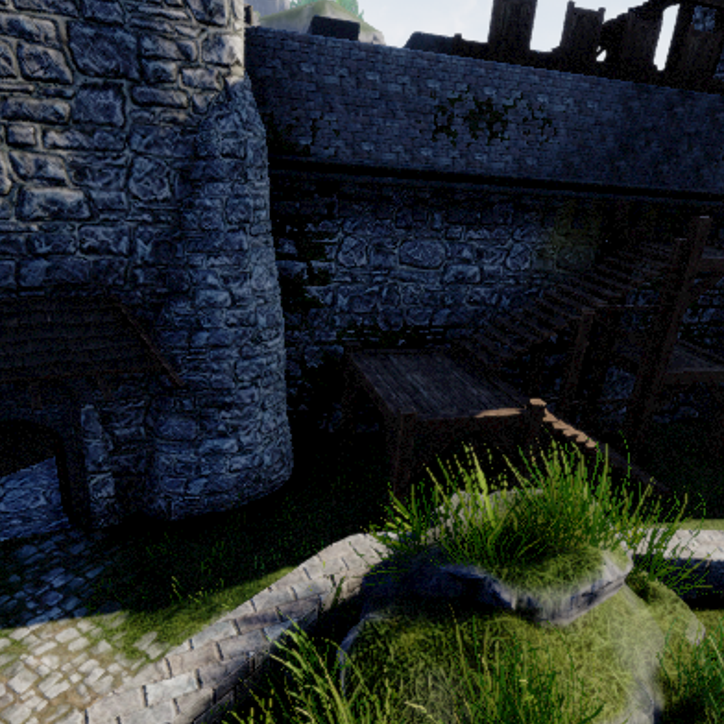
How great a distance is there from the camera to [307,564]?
17.9ft

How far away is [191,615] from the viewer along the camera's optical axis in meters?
10.8

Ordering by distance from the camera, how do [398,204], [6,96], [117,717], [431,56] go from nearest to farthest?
[117,717], [6,96], [431,56], [398,204]

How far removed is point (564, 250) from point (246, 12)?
1097 cm

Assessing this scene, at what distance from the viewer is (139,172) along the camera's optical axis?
1143 centimetres

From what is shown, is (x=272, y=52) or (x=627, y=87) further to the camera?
(x=627, y=87)

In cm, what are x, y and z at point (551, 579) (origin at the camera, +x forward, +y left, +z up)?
(420, -138, -159)

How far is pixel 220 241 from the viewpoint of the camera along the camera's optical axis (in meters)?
12.2

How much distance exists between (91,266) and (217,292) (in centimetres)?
236

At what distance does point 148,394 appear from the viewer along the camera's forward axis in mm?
12990

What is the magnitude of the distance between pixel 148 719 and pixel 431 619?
6.65 ft

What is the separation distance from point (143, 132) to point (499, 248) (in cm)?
979

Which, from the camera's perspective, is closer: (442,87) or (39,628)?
(39,628)

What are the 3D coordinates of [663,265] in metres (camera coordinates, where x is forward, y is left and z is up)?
(14.55, -7.50, 2.38)

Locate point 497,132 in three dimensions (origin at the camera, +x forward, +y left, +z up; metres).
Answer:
(15.10, -3.45, 5.78)

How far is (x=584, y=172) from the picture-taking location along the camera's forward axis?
1620cm

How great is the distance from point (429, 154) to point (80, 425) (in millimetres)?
10238

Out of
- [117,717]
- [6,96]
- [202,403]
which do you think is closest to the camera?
[117,717]

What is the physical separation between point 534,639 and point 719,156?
1803 cm

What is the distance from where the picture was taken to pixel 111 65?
1067cm

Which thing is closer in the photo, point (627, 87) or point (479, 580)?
point (479, 580)

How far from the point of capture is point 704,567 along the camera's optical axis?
599 cm

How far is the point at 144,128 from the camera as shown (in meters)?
11.2
